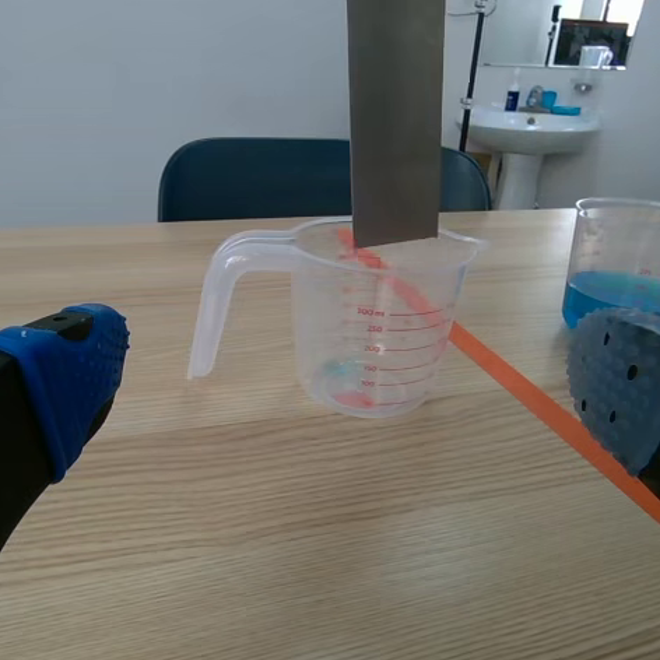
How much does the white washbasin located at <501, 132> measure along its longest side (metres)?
I'd say 0.459 metres.

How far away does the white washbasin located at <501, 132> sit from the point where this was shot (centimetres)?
Roughly 215.3 centimetres from the viewpoint.

